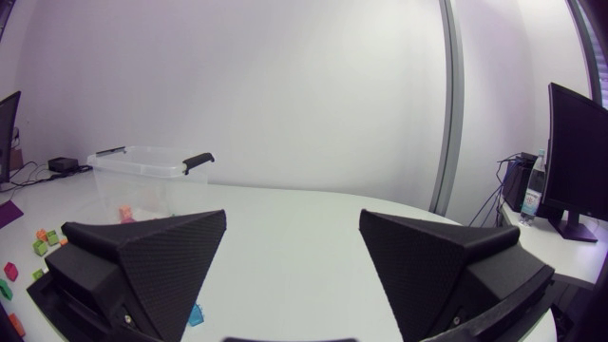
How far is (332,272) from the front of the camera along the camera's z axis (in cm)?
35.3

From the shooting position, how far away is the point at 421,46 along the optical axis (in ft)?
2.390

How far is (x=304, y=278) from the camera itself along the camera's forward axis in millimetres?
332

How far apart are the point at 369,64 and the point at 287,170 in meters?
0.521

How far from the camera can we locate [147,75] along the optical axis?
0.702 metres

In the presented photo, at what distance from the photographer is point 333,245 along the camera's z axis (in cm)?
44.2

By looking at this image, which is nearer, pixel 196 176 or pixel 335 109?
pixel 196 176

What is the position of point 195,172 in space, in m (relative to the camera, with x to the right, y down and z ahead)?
(-0.195, 0.024, 0.391)

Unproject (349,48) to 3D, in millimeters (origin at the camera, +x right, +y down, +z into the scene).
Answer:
(204, -423, 728)

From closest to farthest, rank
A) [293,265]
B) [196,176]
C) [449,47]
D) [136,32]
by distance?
[293,265]
[196,176]
[449,47]
[136,32]

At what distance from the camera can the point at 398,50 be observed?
0.733 m

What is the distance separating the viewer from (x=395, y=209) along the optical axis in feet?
2.127

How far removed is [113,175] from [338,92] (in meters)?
0.742

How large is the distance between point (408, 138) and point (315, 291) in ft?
2.411

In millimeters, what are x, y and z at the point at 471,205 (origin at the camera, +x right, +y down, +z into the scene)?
(965, 249, 873)

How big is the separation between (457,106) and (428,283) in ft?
2.351

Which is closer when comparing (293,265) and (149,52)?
(293,265)

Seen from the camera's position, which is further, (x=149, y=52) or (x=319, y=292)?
(x=149, y=52)

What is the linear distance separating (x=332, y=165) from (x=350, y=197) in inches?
5.48

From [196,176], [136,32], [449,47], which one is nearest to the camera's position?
[196,176]

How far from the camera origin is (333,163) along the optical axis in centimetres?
81.5

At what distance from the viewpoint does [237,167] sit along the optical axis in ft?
2.626

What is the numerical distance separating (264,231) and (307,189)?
1.202 ft
